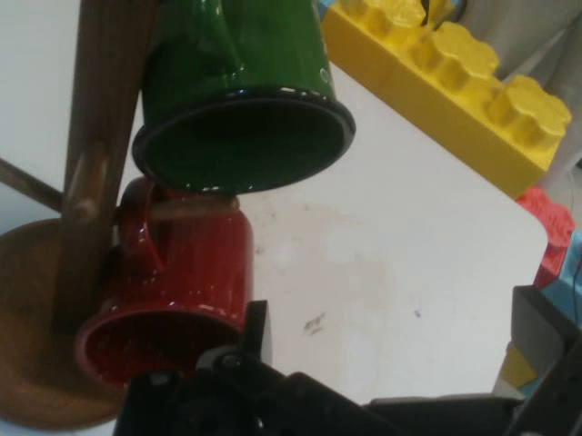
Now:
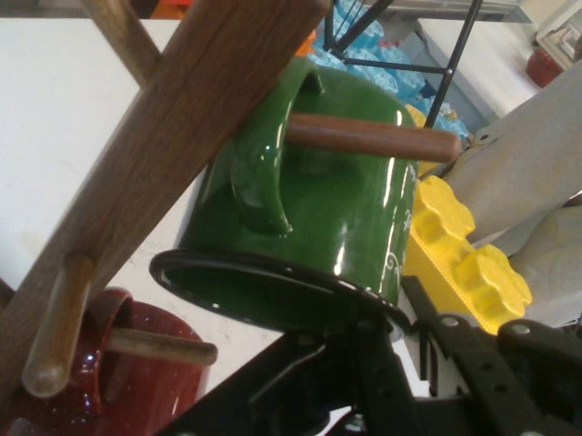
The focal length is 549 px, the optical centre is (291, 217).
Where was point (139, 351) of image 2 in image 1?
[174, 215]
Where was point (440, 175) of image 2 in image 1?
[454, 20]
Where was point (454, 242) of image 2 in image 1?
[481, 83]
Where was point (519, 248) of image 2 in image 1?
[553, 71]
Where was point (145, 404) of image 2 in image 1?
[196, 260]
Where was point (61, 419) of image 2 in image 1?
[133, 282]
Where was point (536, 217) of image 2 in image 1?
[560, 33]
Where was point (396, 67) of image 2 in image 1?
out of view
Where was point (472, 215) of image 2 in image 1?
[494, 51]
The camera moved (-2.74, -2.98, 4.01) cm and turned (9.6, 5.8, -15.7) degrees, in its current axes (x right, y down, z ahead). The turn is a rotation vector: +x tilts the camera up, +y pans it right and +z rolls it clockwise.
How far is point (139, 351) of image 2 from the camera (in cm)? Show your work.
In image 1: (174, 215)
Lens distortion: small
Without the rotation = (174, 215) rotated by (-9.6, -5.8, 15.7) degrees = (106, 267)
Disparity in y = 267 - 351 = -84 px
Pixels from centre = 267 - 217 = 50 px
Depth = (focal length * move down - pixels from centre * move ahead) / disparity = (549 * (-2.98) - 50 * 4.01) / (-84) = (-1636.02 - 200.5) / (-84) = -1836.52 / (-84) = 21.9 cm
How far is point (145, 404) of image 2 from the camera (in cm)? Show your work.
In image 1: (196, 260)
Lens distortion: small
Without the rotation = (196, 260) rotated by (-9.6, -5.8, 15.7) degrees = (114, 319)
Disparity in y = 319 - 404 = -85 px
Pixels from centre = 319 - 217 = 102 px
Depth = (focal length * move down - pixels from centre * move ahead) / disparity = (549 * (-2.98) - 102 * 4.01) / (-85) = (-1636.02 - 409.02) / (-85) = -2045.04 / (-85) = 24.1 cm
